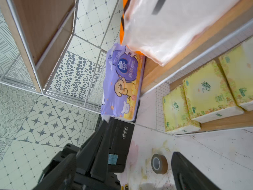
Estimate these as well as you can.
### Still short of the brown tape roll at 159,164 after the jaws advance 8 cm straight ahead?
Yes.

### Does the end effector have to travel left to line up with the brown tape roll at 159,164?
No.

